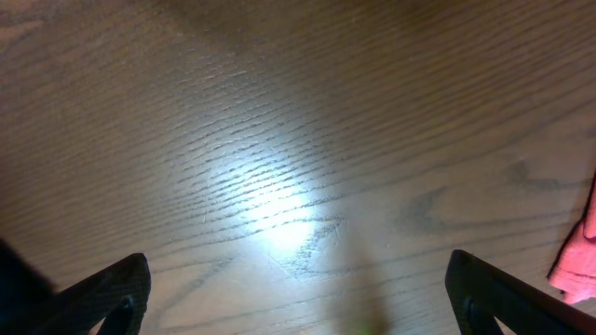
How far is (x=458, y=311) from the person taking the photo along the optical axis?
0.089m

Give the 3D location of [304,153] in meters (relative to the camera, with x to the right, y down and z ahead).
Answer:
(0.006, -0.008, 0.194)

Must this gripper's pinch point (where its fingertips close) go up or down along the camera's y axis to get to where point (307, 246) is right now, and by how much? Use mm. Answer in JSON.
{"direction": "down", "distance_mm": 24}

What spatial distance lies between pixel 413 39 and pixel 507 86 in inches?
2.68

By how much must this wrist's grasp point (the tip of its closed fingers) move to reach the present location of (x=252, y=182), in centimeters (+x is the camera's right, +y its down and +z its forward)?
(-2.8, -2.4, 10.6)

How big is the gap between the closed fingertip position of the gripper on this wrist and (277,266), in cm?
14.3

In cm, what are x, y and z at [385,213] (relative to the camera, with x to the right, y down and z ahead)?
(6.4, 3.4, 21.5)

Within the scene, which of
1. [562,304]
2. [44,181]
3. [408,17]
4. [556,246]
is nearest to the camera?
[562,304]

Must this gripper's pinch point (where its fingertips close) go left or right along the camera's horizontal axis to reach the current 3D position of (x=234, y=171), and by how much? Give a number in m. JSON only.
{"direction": "left", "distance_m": 0.040}

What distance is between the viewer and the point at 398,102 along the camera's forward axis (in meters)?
0.183

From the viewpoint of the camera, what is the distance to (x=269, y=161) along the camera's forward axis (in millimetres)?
195

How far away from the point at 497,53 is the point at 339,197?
0.128 metres

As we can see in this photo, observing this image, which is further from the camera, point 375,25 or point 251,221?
point 251,221

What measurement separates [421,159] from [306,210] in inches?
3.31

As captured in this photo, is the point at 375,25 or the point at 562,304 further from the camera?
the point at 375,25

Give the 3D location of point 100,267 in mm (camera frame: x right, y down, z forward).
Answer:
(-146, 76, 223)

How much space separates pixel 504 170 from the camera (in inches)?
8.12

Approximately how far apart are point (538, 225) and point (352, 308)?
15.8cm

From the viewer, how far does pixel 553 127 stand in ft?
0.638

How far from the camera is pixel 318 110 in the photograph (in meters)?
0.183

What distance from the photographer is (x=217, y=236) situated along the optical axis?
8.54 inches

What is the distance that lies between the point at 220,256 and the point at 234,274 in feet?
0.065

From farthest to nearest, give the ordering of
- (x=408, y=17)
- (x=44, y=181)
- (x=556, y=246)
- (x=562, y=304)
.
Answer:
(x=556, y=246) → (x=44, y=181) → (x=408, y=17) → (x=562, y=304)

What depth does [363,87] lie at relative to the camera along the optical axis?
0.585 feet

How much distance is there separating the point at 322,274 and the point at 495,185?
0.141 metres

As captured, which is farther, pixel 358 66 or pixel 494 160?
pixel 494 160

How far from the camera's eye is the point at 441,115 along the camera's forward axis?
188 millimetres
